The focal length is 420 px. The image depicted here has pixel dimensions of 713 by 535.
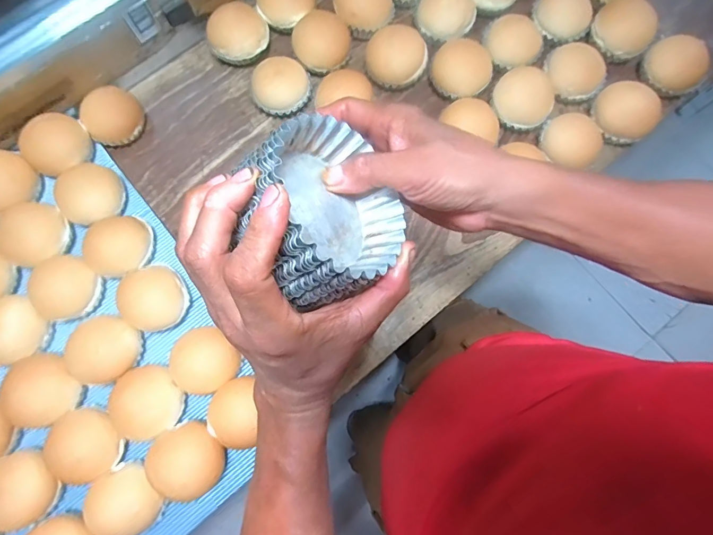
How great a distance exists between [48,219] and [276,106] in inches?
14.39

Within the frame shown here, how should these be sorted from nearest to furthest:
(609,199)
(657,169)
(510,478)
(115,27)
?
(510,478), (609,199), (115,27), (657,169)

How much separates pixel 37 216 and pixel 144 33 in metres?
0.312

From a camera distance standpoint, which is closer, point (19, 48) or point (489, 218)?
point (489, 218)

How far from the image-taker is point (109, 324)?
56.4 centimetres

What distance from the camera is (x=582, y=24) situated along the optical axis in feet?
2.215

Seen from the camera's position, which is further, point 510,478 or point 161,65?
point 161,65

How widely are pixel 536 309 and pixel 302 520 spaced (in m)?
1.271

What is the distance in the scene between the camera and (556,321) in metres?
1.361

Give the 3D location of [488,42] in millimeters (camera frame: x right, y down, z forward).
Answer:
(217, -368, 682)

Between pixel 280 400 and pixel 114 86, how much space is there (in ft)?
2.079

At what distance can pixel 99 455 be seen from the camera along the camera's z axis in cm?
52.4

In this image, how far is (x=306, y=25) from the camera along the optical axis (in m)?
0.647

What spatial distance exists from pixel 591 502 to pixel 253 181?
0.742 feet

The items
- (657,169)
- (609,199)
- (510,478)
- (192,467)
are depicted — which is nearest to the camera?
(510,478)

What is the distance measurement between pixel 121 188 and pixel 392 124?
1.692 feet

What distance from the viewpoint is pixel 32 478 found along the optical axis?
1.713ft

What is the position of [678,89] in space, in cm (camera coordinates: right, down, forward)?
(51.6, -28.5, 66.7)

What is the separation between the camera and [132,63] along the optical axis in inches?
25.43

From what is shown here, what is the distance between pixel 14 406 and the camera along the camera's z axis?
0.529 m

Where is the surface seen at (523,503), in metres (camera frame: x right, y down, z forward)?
(0.091, 0.128, 0.226)

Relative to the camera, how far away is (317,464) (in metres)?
0.280

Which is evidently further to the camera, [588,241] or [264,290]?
[588,241]
